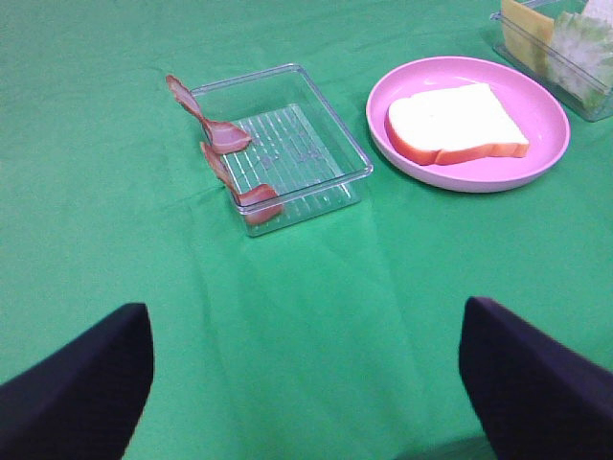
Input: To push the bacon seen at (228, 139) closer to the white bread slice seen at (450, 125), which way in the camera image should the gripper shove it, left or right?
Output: right
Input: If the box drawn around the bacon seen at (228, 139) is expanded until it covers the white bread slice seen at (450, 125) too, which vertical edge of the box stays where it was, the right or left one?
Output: left
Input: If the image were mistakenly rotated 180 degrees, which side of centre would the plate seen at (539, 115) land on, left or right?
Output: left
